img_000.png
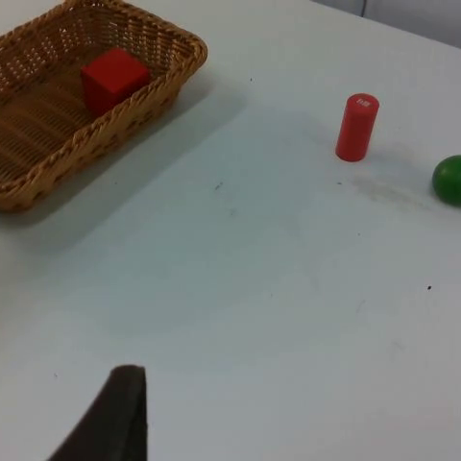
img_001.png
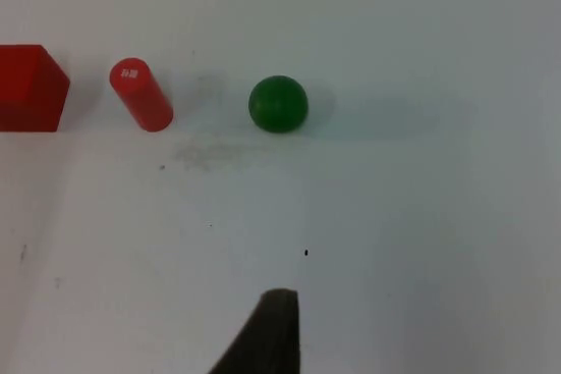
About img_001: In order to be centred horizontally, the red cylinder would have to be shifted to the right.
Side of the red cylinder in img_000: right.
